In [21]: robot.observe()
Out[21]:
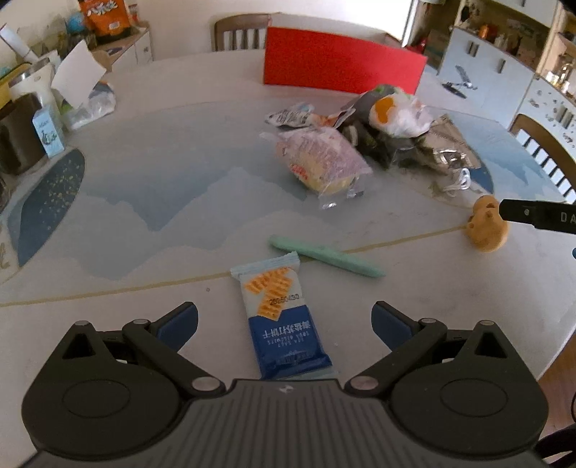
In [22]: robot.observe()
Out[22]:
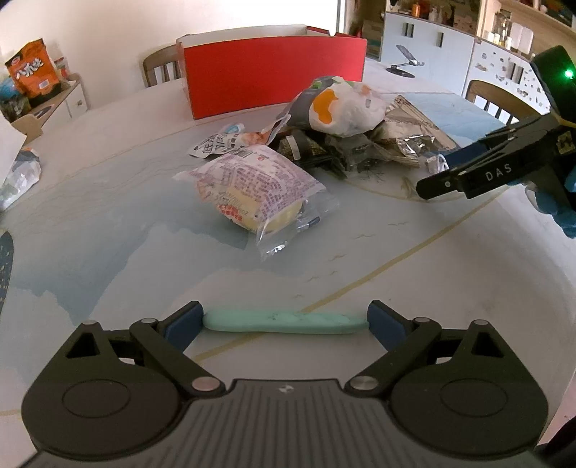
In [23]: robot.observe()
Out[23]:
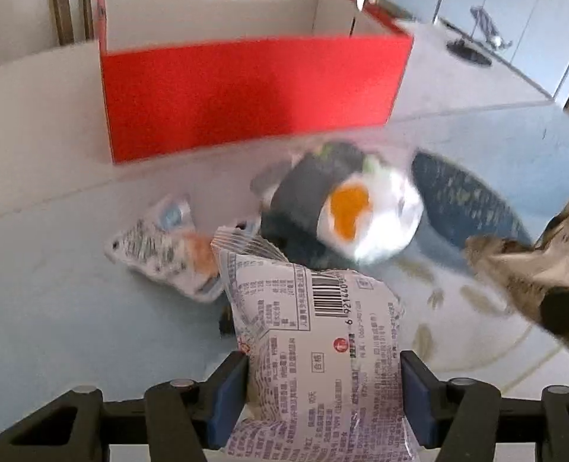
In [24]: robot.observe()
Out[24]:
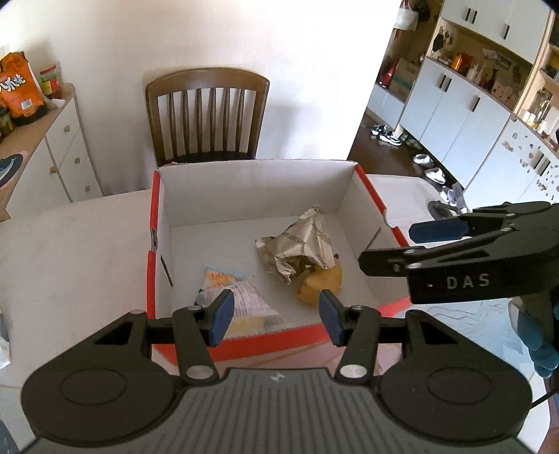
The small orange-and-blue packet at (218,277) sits 31.1 cm from the camera.
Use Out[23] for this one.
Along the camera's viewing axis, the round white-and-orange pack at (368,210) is 26.8 cm out.
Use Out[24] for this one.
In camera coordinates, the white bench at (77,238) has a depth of 31.7 cm.
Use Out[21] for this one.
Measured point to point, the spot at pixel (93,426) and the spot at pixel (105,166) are 33.5 cm apart.
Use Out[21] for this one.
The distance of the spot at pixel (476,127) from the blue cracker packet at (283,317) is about 55.5 cm.
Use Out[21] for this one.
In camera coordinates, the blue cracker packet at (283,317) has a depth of 17.8 cm.
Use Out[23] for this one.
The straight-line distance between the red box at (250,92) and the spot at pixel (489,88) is 37.6 cm.
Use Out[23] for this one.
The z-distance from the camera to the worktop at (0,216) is 31.5 cm.
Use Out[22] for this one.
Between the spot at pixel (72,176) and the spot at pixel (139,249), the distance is 19.9 cm.
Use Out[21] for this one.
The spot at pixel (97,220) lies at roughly 23.1 cm from the camera.
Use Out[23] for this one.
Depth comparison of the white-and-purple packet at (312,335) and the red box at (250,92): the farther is the red box.
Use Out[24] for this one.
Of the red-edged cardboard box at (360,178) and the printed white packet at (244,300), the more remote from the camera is the red-edged cardboard box.
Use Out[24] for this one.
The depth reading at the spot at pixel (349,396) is 5.0 cm.
